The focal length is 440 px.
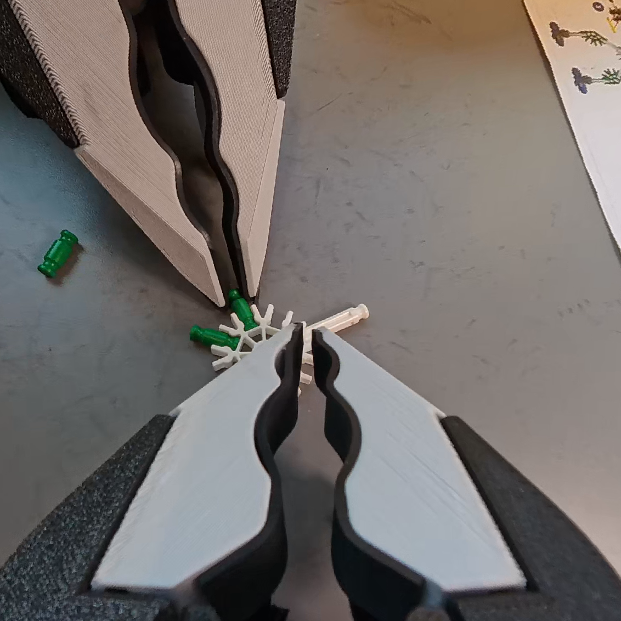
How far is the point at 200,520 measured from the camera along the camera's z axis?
6.9 centimetres

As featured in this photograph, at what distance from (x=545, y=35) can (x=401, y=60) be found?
0.282 ft

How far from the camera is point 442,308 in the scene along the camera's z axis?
0.601 feet

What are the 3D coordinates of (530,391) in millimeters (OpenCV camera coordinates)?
(88, 34, 173)

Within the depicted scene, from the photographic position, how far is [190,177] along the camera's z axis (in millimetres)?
192

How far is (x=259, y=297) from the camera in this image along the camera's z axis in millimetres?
174

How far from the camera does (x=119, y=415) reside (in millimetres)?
148

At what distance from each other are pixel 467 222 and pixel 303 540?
14.9 cm

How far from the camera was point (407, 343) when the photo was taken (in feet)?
0.572

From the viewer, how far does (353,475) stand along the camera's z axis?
3.06 inches

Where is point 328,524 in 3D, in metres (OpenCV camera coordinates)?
(0.006, 0.074, 0.141)

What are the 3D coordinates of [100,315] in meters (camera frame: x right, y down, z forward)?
(-0.076, 0.004, 0.162)

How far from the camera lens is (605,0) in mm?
278

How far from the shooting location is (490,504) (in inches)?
2.83
